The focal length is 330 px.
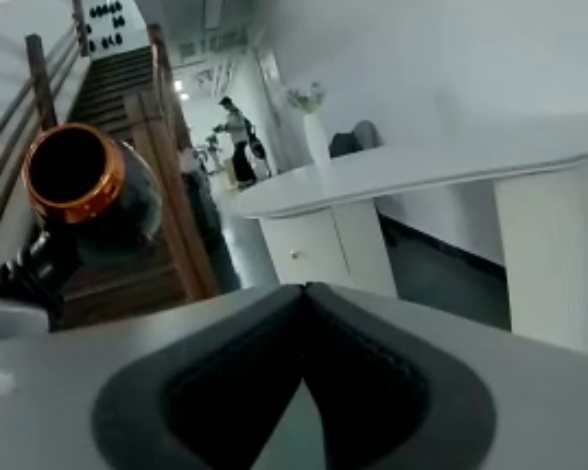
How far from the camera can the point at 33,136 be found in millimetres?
2738

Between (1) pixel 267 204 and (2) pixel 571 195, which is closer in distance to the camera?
(2) pixel 571 195

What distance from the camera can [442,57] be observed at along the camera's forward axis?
1.166m

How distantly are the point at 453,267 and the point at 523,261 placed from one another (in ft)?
2.847

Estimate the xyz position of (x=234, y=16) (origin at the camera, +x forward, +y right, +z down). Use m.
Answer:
(3.764, -0.852, -2.898)

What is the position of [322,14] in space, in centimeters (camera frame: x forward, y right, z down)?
(196.6, 19.6, -154.1)

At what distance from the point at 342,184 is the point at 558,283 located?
2.194 feet

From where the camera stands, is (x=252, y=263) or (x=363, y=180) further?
(x=252, y=263)

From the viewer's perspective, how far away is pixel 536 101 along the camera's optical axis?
864 mm

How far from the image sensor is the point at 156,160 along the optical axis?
1.519 meters

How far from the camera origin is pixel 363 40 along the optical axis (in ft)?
5.410

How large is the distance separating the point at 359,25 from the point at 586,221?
1577 mm

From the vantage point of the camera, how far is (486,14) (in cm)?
85.8

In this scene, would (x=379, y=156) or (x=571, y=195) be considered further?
(x=379, y=156)

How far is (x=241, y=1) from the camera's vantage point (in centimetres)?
342.5

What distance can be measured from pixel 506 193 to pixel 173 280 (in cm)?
186.2

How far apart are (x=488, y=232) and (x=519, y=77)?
0.750 m

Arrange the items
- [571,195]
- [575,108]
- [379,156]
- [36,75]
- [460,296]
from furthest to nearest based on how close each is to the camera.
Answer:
[36,75] → [460,296] → [379,156] → [575,108] → [571,195]

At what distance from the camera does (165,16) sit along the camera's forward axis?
10.216 feet

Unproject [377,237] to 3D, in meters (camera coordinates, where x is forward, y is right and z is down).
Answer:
(1.112, 0.277, 0.013)

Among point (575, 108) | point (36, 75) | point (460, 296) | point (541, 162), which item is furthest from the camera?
point (36, 75)

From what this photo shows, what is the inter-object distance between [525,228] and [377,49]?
50.72 inches

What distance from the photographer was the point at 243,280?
235.7 centimetres
